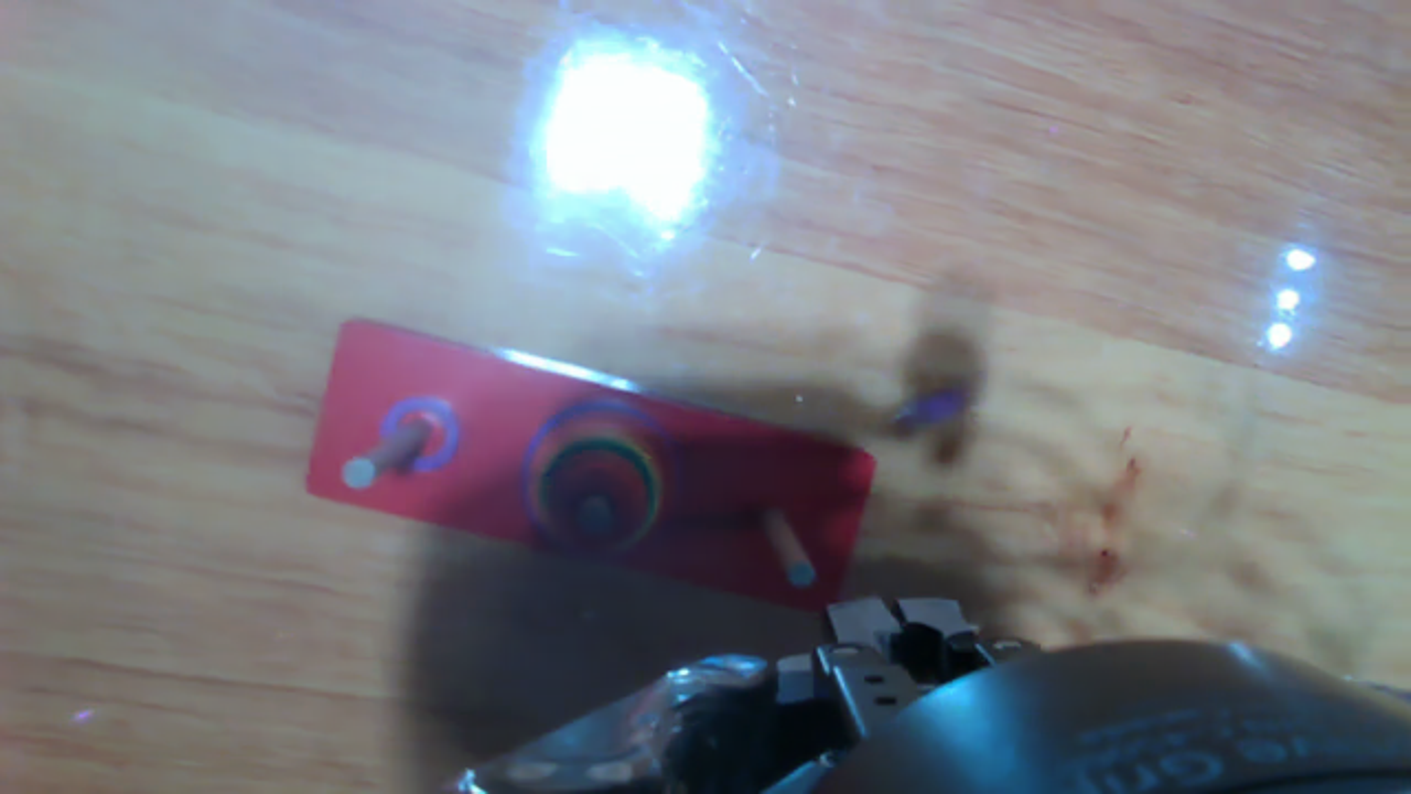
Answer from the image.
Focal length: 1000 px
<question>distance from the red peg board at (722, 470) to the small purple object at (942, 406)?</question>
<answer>~7.9 cm</answer>
